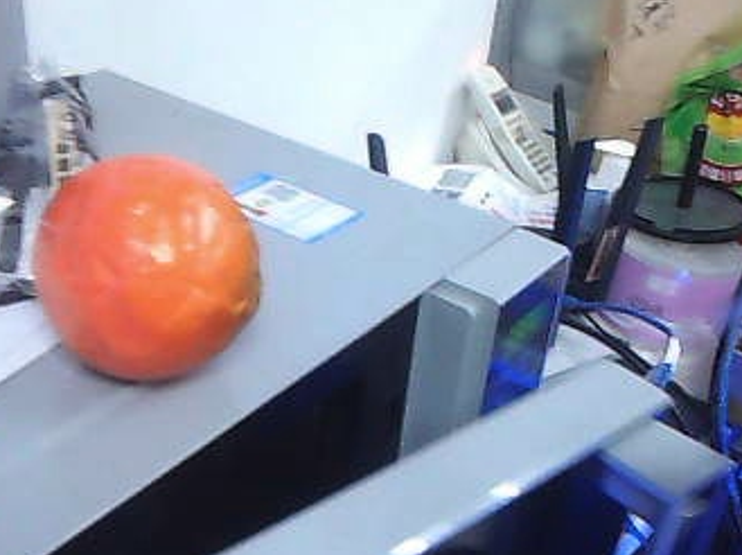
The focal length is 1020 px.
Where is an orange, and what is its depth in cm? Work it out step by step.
Pixel: (147, 265)
Endpoints: (147, 154), (147, 382)
Size in the image = 382 - 154 = 228 px
Physical size ~ 7.7 cm
Distance from the camera = focal length * physical size / size in the image = 1020 * 7.7 / 228 = 34.4 cm
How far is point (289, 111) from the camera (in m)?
0.928
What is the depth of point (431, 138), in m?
1.138
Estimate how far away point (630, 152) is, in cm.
91.8
